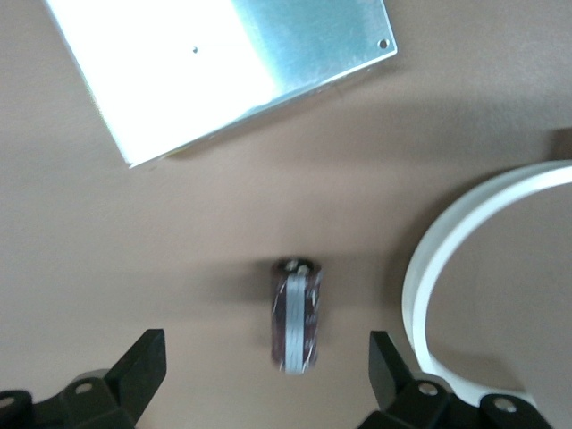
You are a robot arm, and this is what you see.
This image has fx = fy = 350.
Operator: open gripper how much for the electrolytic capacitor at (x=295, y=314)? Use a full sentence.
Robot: The span of the electrolytic capacitor at (x=295, y=314) from edge to edge is 2.6cm.
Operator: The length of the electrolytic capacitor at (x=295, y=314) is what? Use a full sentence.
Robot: The object referred to as the electrolytic capacitor at (x=295, y=314) is roughly 6.7cm long.
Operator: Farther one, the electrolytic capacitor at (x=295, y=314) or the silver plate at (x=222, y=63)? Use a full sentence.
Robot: For the electrolytic capacitor at (x=295, y=314) versus the silver plate at (x=222, y=63), the deeper object is the electrolytic capacitor.
